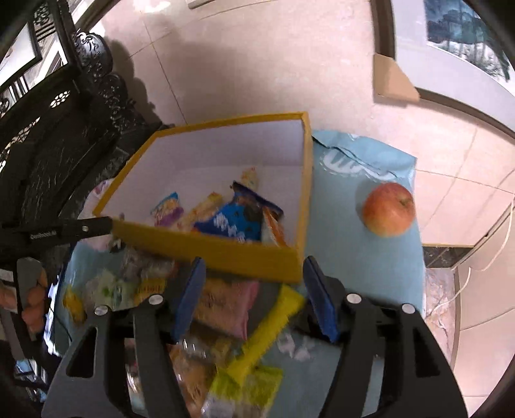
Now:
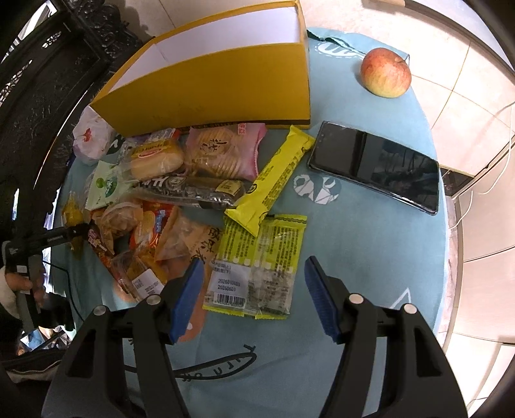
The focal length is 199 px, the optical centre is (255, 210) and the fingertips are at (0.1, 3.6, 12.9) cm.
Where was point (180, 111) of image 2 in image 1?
[179, 255]
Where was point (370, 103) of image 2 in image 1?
[369, 242]
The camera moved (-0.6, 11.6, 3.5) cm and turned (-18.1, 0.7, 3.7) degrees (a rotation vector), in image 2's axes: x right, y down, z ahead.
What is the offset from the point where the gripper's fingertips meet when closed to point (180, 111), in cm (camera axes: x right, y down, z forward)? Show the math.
Same point in image 1: (179, 255)
Lens distortion: too large to triangulate
Depth ~ 22.3 cm
Right of the camera ~ -9.8 cm
Down from the camera ~ -12.9 cm
From the fingertips = (right, down, depth) - fingertips = (-9.8, -12.9, 22.3) - (0.1, 3.6, 12.9) = (-9.9, -16.5, 9.4) cm
Is that point where the fingertips would close? no
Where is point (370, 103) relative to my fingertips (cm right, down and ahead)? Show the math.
Same point in image 1: (369, 242)
Lens distortion: too large to triangulate
Depth ~ 21.9 cm
Right of the camera ~ 16.6 cm
Down from the camera ~ -15.5 cm
From the fingertips = (right, down, depth) - fingertips = (16.6, -15.5, 21.9) - (0.1, 3.6, 12.9) = (16.5, -19.1, 9.0) cm
Is that point where the fingertips would close? no
